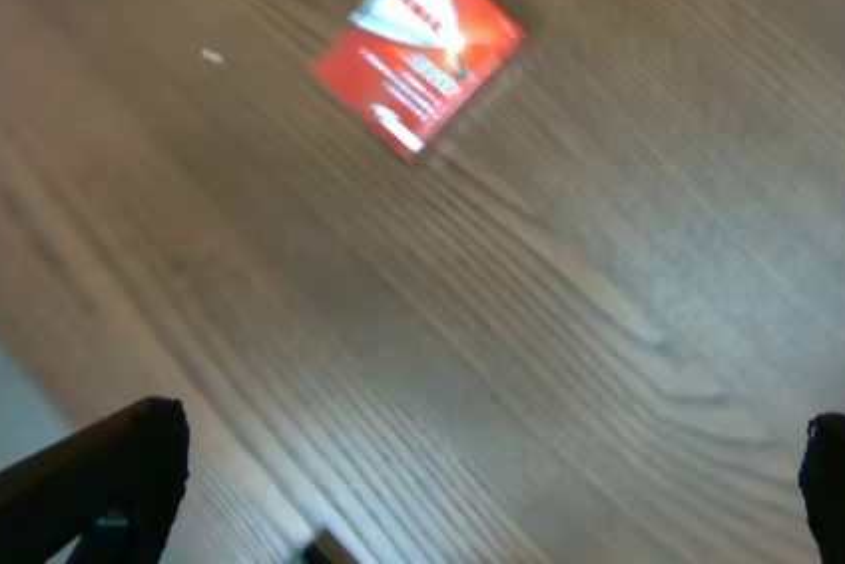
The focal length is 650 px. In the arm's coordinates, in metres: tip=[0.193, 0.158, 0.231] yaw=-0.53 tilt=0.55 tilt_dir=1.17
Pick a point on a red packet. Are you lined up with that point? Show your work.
Red packet: pixel (431, 36)
Where the gripper would land: (525, 315)
Error right in the picture ≈ -0.047 m
Error up in the picture ≈ 0.138 m
Picture right, in the arm's axes = (cos(yaw), sin(yaw)) = (cos(-0.53), sin(-0.53)) = (0.863, -0.506)
Picture up, in the arm's axes = (-sin(yaw), cos(yaw)) = (0.506, 0.863)
Move = error right × picture right + error up × picture up = -0.047 × (0.863, -0.506) + 0.138 × (0.506, 0.863) = (0.029, 0.143) m
Goal = tip + move = (0.193, 0.158) + (0.029, 0.143) = (0.222, 0.301) m
Distance to move = √(0.029² + 0.143²) = 0.146 m
Lined up (within 0.02 m)? 0.146 ≥ 0.02, so no
